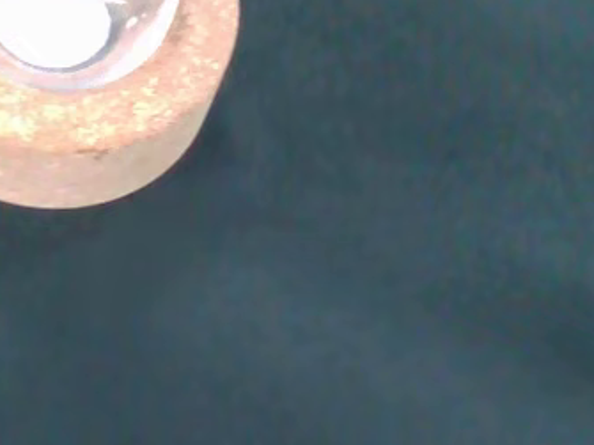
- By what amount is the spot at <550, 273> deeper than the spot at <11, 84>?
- 5.7 centimetres
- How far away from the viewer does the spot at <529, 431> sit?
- 25.5 centimetres
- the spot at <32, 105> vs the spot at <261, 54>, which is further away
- the spot at <261, 54>
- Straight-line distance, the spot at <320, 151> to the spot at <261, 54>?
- 2.9 centimetres
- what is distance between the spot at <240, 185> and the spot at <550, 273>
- 8.0 centimetres
